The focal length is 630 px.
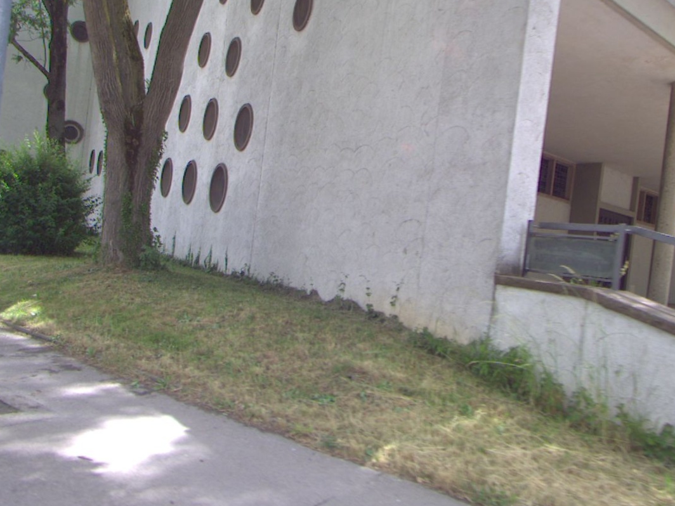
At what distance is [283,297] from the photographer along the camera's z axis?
9161mm

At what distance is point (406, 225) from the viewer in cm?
728

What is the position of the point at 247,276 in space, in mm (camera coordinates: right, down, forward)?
(-1569, 401, 10970)

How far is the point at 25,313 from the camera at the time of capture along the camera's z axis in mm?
7330

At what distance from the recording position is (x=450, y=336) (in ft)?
20.3

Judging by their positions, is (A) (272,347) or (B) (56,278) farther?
(B) (56,278)

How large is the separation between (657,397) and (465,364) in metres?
1.76

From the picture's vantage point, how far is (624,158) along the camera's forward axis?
613 inches

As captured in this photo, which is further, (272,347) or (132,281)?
(132,281)

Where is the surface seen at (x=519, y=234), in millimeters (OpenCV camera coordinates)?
(1722, -165, 5872)

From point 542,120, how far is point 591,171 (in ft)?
39.4

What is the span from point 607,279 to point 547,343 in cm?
71

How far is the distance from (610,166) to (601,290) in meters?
13.6

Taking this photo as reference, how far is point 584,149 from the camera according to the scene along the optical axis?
1530 centimetres

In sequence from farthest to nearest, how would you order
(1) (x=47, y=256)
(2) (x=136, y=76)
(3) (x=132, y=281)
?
(1) (x=47, y=256), (2) (x=136, y=76), (3) (x=132, y=281)

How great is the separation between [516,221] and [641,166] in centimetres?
1243

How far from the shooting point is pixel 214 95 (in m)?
13.8

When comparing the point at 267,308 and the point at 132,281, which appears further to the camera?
the point at 132,281

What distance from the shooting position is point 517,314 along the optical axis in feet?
18.0

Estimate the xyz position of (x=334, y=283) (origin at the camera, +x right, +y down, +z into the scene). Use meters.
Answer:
(-0.03, 0.41, 8.58)

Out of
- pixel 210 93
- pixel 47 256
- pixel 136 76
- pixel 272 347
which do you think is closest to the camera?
pixel 272 347

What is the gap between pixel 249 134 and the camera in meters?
11.6

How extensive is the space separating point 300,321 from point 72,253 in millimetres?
7483
